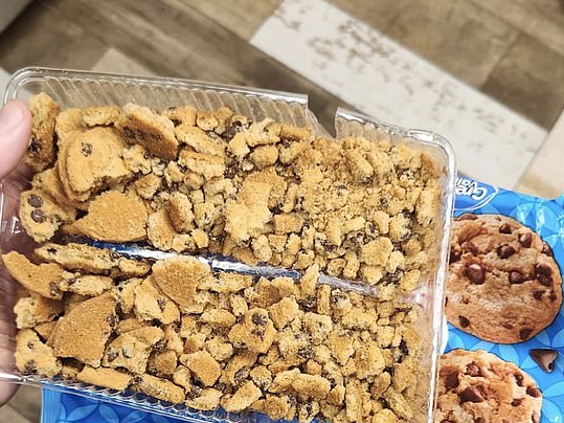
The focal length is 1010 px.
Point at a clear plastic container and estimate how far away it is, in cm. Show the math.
Location: (254, 110)
Opposite edges: (7, 177), (438, 332)
Size in pixels = √((438 − 7)² + (332 − 177)²) = 458 px
Actual size ≈ 23.5 cm
Depth = focal length × actual size / size in pixels = 1010 × 23.5 / 458 = 51.8 cm
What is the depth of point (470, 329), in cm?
55.9
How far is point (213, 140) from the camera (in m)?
0.50
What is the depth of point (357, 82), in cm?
70.6
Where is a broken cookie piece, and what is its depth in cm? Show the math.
Location: (114, 218)
Opposite edges: (69, 226), (147, 216)
Size in pixels = √((147 − 69)² + (226 − 216)²) = 79 px
Actual size ≈ 3.8 cm
Depth = focal length × actual size / size in pixels = 1010 × 3.8 / 79 = 48.6 cm
